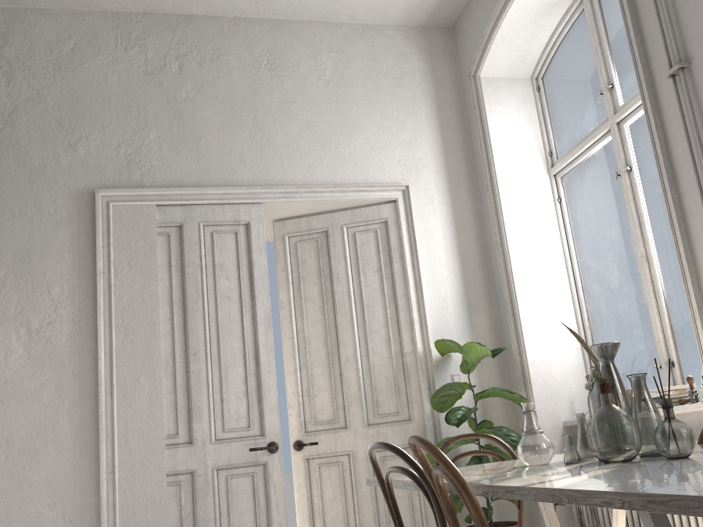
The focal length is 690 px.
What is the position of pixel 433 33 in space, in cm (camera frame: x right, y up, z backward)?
(72, 203, -612)

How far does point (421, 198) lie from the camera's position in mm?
5645

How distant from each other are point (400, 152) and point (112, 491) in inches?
131

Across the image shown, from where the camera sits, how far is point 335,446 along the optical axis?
522 cm

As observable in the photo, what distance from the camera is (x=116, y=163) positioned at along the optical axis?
5189 millimetres

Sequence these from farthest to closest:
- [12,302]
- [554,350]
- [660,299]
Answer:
[554,350], [12,302], [660,299]

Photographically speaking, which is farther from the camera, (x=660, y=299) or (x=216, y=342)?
(x=216, y=342)

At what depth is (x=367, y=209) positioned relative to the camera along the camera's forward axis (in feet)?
18.5

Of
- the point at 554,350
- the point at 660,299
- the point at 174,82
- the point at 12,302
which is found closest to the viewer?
the point at 660,299

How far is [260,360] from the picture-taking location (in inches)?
198

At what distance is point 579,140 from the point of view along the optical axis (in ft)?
17.0

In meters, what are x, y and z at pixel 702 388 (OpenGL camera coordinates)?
(1.89, -0.67, -3.67)

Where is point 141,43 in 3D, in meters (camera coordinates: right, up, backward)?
(-1.65, 1.72, -5.50)

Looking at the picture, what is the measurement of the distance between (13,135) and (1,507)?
101 inches

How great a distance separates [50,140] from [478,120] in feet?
10.8

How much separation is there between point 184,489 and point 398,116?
3.34m

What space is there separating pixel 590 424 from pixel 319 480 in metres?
3.49

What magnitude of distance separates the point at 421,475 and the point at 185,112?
4.12 meters

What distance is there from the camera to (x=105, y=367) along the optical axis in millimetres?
4761

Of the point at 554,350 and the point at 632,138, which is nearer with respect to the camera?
the point at 632,138

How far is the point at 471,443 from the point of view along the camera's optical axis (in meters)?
5.16

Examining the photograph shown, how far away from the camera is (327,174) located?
18.1 feet

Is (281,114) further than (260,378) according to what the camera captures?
Yes
